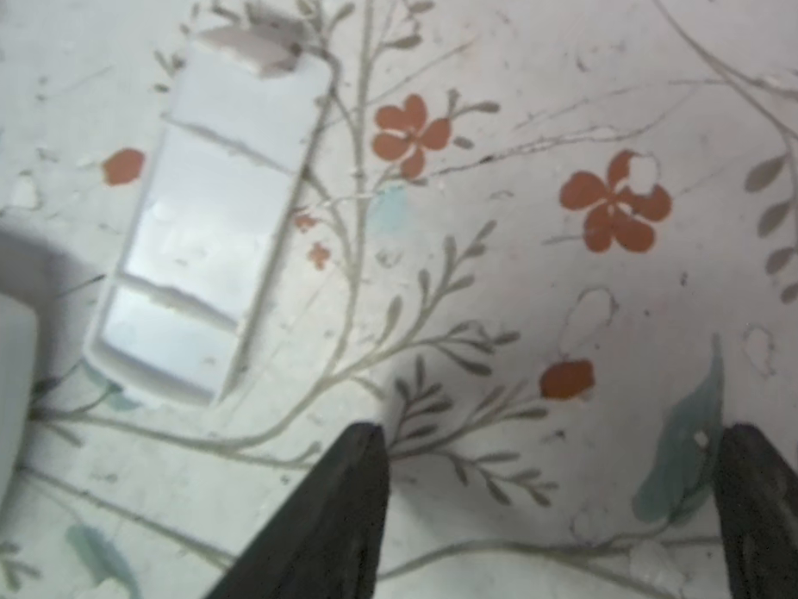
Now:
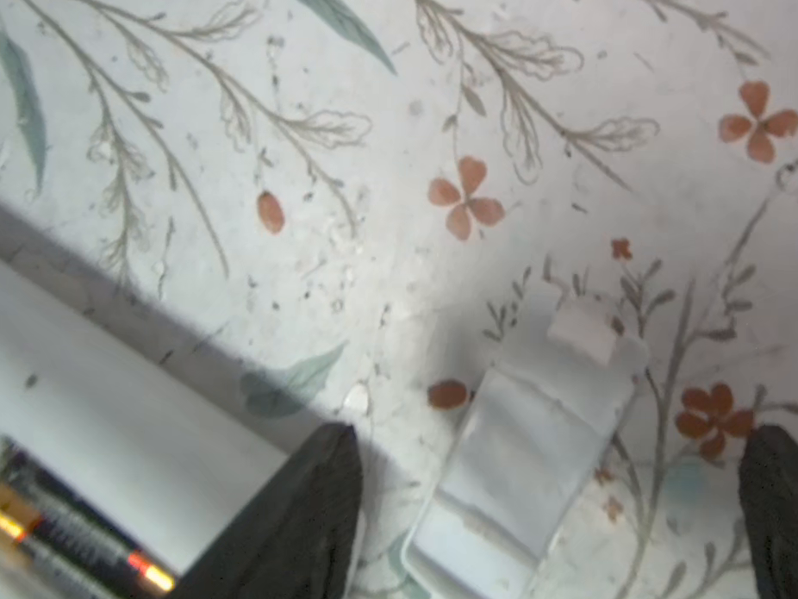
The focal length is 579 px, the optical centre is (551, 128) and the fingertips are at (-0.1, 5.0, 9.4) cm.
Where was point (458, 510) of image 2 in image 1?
[146, 290]
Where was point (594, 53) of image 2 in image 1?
out of view
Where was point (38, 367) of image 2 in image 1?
out of view
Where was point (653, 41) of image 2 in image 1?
out of view
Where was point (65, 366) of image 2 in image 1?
out of view
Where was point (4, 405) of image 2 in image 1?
out of view
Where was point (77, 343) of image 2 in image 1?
out of view
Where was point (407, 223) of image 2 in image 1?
out of view
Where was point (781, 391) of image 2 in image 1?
[473, 92]
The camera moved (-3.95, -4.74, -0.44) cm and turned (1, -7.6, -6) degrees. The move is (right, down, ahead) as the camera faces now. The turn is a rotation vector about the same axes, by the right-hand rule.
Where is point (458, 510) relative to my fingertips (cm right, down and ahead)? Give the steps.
Same point in image 1: (146, 290)
Lens distortion: small
Corrected for the turn = (146, 290) rotated by (-1, 7.6, 6) degrees = (236, 251)
Disparity in y = 251 - 510 = -259 px
Pixels from centre = 251 - 128 = 123 px
Depth = (focal length * move down - pixels from centre * move ahead) / disparity = (579 * (-4.74) - 123 * (-0.44)) / (-259) = (-2744.46 - (-54.12)) / (-259) = -2690.34 / (-259) = 10.4 cm
Right of the camera ~ -1.7 cm
Down from the camera ~ 6.4 cm
From the fingertips = (right, down, depth) - fingertips = (-1.7, 6.4, 10.4) - (-0.1, 5.0, 9.4) = (-1.6, 1.4, 1.0) cm
Between the fingers? maybe
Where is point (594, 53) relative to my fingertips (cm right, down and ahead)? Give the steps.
Same point in image 1: out of view, so can't triangulate
Depth ~ 10.4 cm
Right of the camera = (x - centre x) * depth / focal length = (594 - 551) * 10.4 / 579 = 0.8 cm
Down from the camera = (y - centre y) * depth / focal length = (53 - 128) * 10.4 / 579 = -1.3 cm
From the fingertips = (right, down, depth) - fingertips = (0.8, -1.3, 10.4) - (-0.1, 5.0, 9.4) = (0.9, -6.3, 1.0) cm
Between the fingers? no
